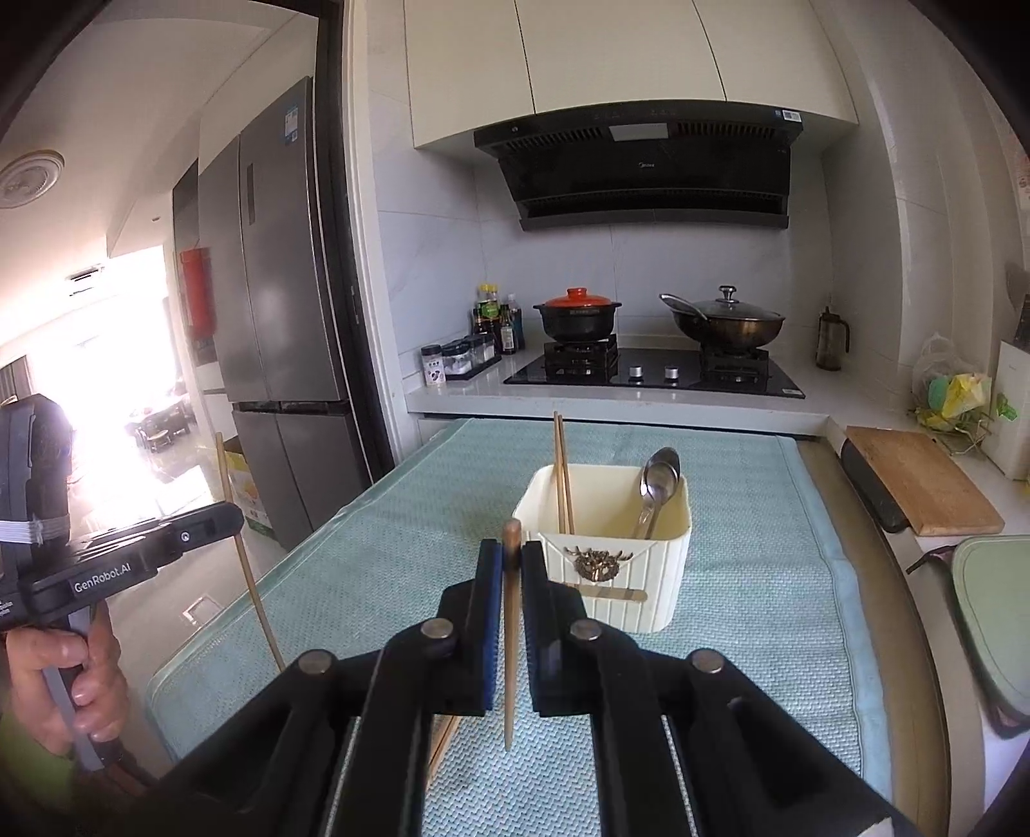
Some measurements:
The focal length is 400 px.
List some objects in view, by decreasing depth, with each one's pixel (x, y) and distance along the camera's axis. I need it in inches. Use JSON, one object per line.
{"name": "gray refrigerator", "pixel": [308, 421], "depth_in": 45.8}
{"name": "spice jar", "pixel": [476, 342], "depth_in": 45.7}
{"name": "spice jar", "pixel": [458, 360], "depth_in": 42.3}
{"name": "spice jar", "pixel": [432, 362], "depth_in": 40.3}
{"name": "black gas stove", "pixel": [602, 362], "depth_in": 40.1}
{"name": "black wok with lid", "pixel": [728, 323], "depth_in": 31.3}
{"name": "black range hood", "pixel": [709, 161], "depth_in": 31.0}
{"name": "cream plastic container", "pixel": [607, 501], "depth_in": 16.8}
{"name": "metal spoon", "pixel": [660, 474], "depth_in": 15.2}

